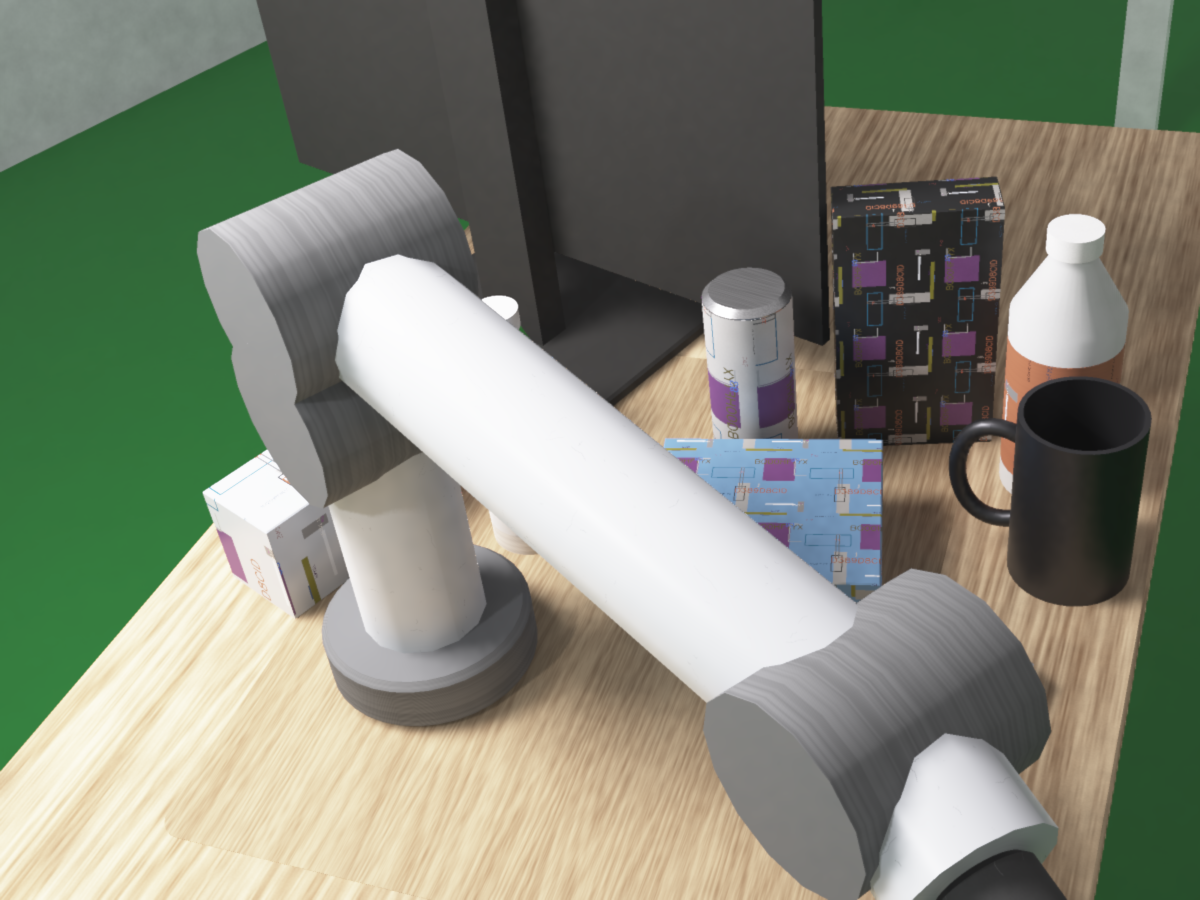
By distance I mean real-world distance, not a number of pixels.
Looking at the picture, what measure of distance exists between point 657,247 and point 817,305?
124mm

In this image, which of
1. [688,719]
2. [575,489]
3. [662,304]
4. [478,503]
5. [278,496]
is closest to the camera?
[575,489]

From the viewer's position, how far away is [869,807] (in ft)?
1.751

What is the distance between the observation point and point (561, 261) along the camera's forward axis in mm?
1172

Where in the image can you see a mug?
(1065, 488)

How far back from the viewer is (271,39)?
114.5cm

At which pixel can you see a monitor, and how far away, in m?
(586, 150), 0.979 m

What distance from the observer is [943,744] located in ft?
1.796

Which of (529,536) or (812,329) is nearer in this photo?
(529,536)

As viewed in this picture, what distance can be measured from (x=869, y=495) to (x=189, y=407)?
5.321 ft

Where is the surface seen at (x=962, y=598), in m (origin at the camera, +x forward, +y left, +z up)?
(0.579, -0.139, -0.057)

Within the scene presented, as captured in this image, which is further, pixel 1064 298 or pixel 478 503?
pixel 478 503

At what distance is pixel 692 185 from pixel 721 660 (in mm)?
426

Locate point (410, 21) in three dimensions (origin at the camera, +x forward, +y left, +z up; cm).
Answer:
(102.5, 12.9, 29.1)

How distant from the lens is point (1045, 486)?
0.798 metres

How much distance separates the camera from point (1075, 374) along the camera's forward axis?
0.841 meters

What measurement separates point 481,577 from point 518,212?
28.0cm

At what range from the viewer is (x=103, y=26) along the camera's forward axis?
3.056 meters

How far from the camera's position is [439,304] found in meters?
0.662
